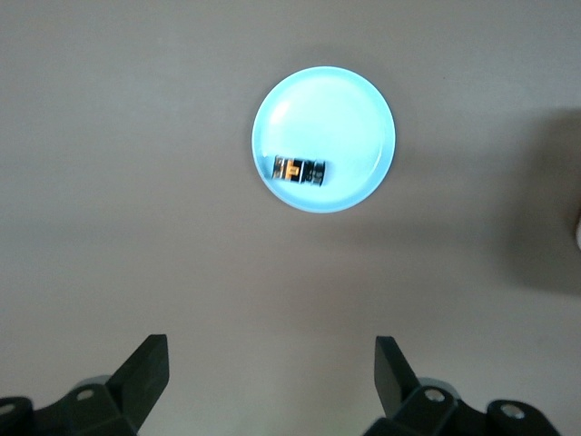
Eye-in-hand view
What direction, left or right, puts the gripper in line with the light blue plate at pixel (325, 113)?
Right.
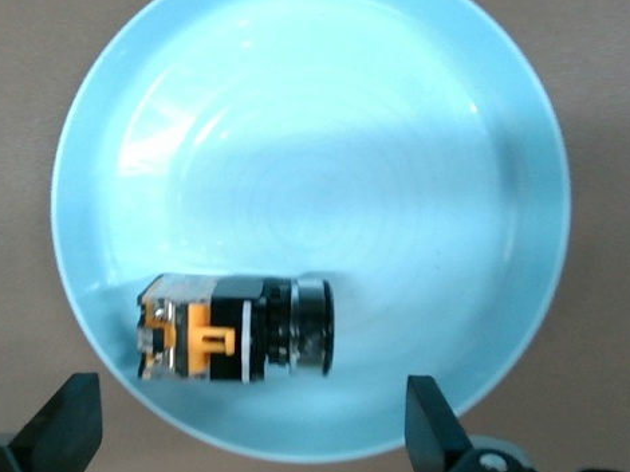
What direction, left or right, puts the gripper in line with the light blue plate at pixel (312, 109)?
Right.
